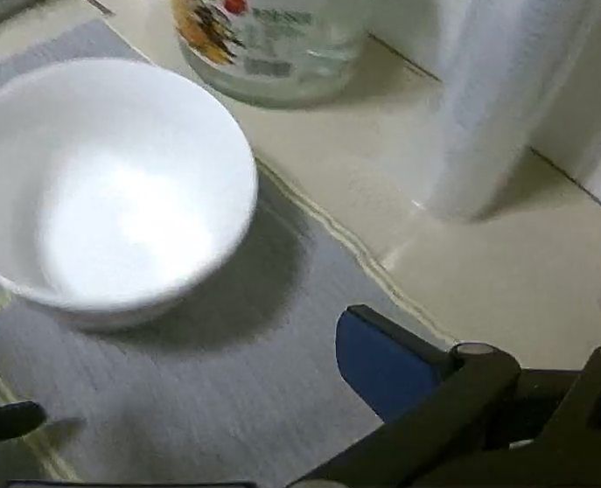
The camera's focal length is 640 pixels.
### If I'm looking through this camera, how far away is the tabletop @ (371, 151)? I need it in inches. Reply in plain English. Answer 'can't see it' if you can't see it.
I'd say 12.4 inches.

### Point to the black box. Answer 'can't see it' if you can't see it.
can't see it

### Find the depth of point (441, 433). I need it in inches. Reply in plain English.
It's roughly 3.1 inches from the lens.

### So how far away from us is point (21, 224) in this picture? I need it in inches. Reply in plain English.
It's 9.4 inches away.

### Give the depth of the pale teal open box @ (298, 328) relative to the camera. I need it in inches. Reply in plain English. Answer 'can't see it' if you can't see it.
can't see it

